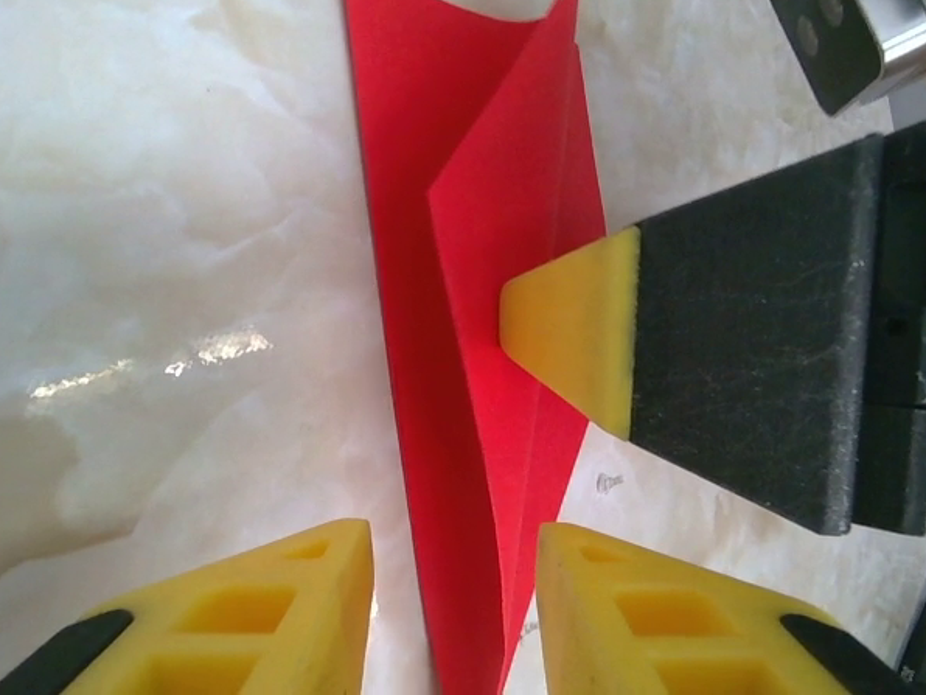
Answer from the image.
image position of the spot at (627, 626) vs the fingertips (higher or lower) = Lower
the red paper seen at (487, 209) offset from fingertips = Right: 7 millimeters; up: 34 millimeters; forward: 73 millimeters
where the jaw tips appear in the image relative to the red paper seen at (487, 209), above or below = Below
